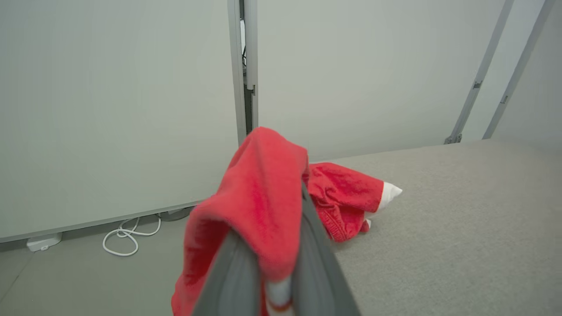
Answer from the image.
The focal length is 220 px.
* **the surface at (372,60) to the surface at (130,195) straight line:** 96.6 centimetres
* **farther of the surface at (323,195) and the surface at (385,173):** the surface at (385,173)
* **distance from camera to the surface at (372,60):** 76.0 centimetres
* **the surface at (130,195) depth (from camera):** 72.0 centimetres
